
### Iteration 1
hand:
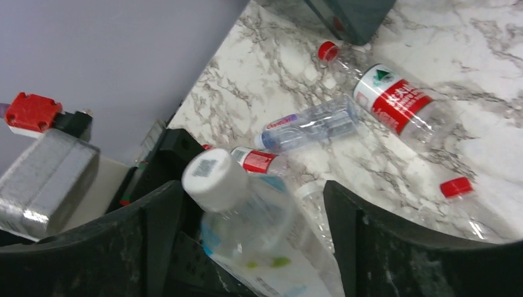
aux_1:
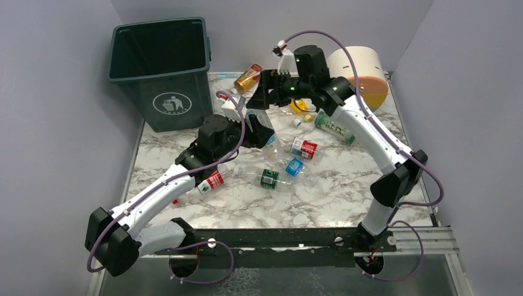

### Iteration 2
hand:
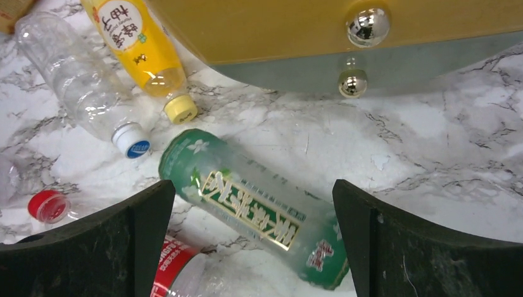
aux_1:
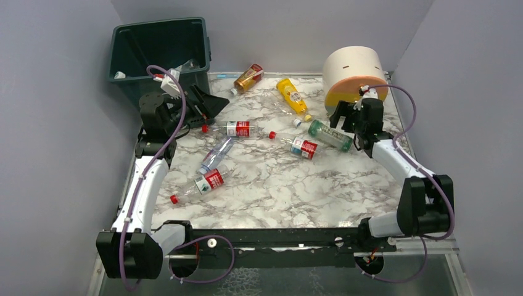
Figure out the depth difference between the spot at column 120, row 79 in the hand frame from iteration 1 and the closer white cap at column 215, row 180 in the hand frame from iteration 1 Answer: 0.477 m
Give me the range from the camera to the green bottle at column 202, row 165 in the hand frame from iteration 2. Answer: 0.227 m
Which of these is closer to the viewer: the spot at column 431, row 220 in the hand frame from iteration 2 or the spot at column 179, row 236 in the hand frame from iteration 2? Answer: the spot at column 431, row 220 in the hand frame from iteration 2
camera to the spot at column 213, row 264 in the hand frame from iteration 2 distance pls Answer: 0.276 m
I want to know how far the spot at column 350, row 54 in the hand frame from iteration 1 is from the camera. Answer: 0.463 m
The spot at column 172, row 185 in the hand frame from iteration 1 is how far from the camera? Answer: 0.136 m
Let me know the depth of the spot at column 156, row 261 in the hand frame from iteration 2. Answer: 0.126 m
